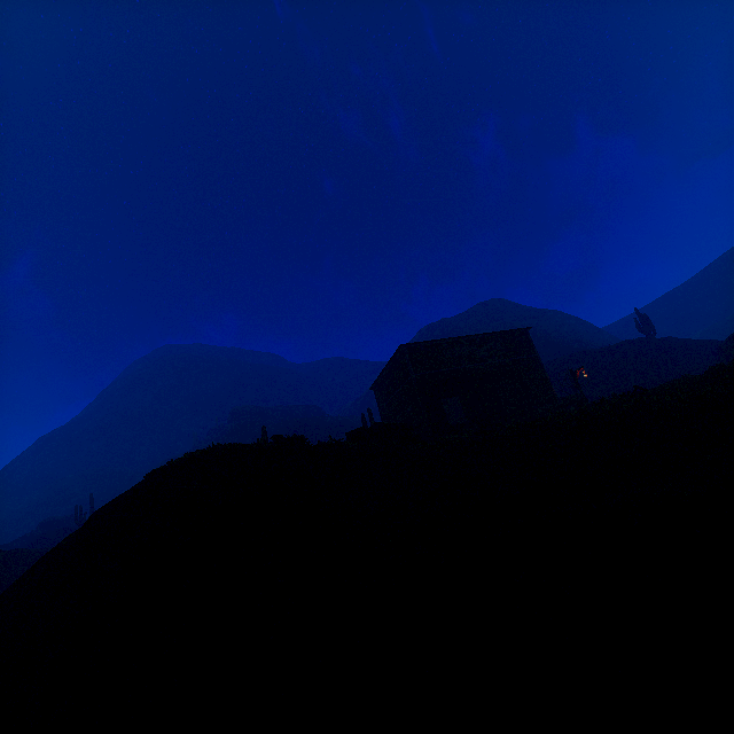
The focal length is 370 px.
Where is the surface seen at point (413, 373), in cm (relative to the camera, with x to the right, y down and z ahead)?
(296, 40, 2342)

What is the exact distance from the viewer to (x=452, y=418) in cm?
3173

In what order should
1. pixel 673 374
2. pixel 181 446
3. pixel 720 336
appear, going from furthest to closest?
pixel 181 446, pixel 720 336, pixel 673 374

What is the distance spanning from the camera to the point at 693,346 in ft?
125

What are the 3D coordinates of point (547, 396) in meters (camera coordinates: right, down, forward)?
(12.39, 2.01, 25.17)

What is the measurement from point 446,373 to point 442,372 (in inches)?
12.7

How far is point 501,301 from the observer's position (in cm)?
7681

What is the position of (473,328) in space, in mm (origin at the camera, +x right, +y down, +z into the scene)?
(18916, -6850, 65438)

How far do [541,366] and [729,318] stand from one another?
61.1 metres

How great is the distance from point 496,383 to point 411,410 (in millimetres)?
6005

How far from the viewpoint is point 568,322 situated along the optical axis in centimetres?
6234

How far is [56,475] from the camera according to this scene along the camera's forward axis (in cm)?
7475

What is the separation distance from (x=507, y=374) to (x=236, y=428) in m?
47.2

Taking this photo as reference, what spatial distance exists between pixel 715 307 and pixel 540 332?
53.8m

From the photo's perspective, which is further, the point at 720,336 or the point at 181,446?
the point at 181,446

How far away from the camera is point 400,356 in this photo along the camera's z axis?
2461 cm

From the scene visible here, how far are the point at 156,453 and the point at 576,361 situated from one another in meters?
80.0

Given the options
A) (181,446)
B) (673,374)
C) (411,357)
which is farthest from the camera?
(181,446)

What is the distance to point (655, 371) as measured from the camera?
35.6 metres

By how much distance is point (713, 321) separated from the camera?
76438 mm

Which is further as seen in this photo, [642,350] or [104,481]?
[104,481]

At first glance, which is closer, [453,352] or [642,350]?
[453,352]

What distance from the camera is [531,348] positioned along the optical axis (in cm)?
2653
